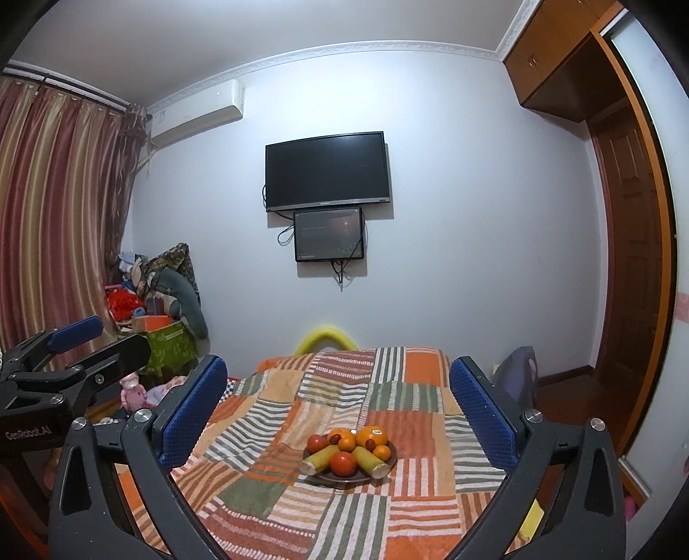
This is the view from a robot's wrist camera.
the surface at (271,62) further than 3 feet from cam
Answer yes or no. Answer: Yes
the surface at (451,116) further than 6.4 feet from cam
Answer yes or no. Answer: No
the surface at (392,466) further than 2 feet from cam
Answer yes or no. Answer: No
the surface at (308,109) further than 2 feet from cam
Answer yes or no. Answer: Yes
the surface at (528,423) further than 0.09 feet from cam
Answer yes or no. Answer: Yes
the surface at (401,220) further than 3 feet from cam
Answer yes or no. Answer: Yes
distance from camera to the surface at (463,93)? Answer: ~4.2 feet
